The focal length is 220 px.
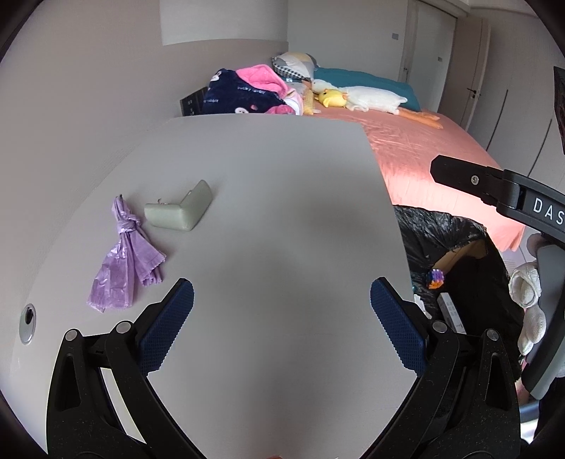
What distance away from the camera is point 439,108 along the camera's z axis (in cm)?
239.7

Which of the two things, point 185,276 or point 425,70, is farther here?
point 425,70

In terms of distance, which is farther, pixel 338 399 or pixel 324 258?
pixel 324 258

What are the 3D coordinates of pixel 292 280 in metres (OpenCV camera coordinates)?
(0.007, 0.050, 0.190)

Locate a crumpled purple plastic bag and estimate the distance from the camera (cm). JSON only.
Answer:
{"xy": [123, 261], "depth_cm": 18.3}

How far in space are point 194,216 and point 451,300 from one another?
1.909 ft

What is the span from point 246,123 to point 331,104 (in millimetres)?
1179

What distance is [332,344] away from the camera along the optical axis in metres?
0.15

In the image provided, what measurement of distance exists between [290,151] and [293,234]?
6.76 inches

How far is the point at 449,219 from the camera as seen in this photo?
371 millimetres

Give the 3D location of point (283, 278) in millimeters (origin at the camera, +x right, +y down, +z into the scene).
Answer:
(-1, 48, 192)

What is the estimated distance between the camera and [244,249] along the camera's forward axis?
0.21 m

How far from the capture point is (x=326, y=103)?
1330 millimetres

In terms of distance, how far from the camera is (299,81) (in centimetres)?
156.1

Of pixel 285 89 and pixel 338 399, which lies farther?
pixel 285 89

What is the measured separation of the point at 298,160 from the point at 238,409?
1.045 feet

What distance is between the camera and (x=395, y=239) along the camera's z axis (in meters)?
0.22

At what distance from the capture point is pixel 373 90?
1.34m
